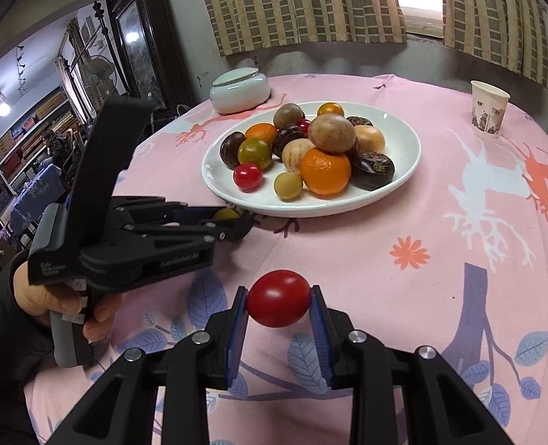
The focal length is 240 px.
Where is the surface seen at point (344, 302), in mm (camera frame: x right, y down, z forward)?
(48, 55, 151)

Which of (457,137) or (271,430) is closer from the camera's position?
(271,430)

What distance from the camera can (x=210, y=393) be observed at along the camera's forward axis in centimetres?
12.3

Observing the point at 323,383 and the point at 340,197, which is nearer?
the point at 323,383

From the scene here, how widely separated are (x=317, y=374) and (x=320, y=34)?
1.062 metres

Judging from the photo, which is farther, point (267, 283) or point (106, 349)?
point (106, 349)

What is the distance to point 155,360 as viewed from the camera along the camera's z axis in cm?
6.8

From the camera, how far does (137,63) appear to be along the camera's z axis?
3.745ft

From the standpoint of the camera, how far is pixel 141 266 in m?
0.110

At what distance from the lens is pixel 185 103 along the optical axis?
1.321 meters

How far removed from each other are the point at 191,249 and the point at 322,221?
0.118 meters

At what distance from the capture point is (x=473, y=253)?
14.2cm

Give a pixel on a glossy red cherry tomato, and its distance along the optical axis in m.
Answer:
(278,298), 0.103 m

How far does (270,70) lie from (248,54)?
165mm

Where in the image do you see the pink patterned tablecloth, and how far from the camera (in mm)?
(417, 290), 140 mm

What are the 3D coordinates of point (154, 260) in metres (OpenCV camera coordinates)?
(-0.064, 0.020, 0.113)

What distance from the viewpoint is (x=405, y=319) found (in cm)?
13.0

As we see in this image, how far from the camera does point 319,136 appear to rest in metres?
0.183

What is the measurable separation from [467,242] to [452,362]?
10.3cm
